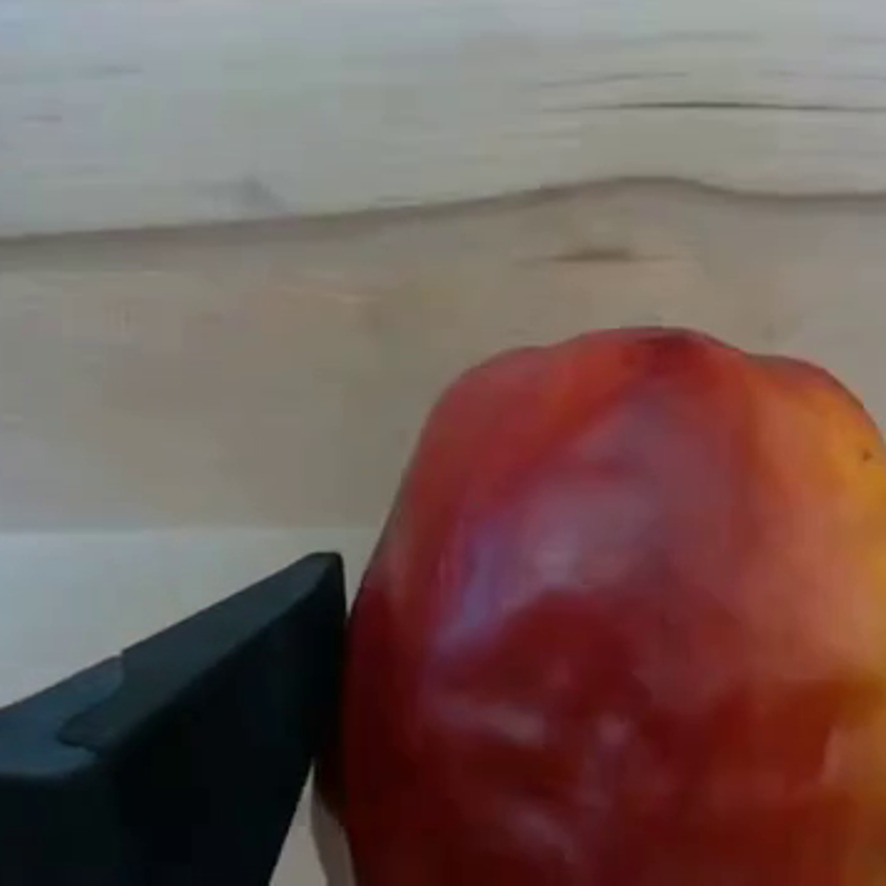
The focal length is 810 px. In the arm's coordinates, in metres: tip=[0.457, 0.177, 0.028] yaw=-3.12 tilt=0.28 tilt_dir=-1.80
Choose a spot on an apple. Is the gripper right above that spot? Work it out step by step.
Apple: pixel (640, 663)
Going straight down, the gripper lands at: (621, 587)
Error right in the picture ≈ -0.004 m
Error up in the picture ≈ 0.001 m
Picture right, in the arm's axes = (cos(yaw), sin(yaw)) = (cos(-3.12), sin(-3.12)) = (-1.000, -0.022)
Picture up, in the arm's axes = (-sin(yaw), cos(yaw)) = (0.022, -1.000)
Move = error right × picture right + error up × picture up = -0.004 × (-1.000, -0.022) + 0.001 × (0.022, -1.000) = (0.004, -0.001) m
Target = tip + move = (0.457, 0.177) + (0.004, -0.001) = (0.461, 0.176) m
Length of the move = √(0.004² + (-0.001)²) = 0.004 m
Lined up (within 0.02 m)? 0.004 < 0.02, so yes
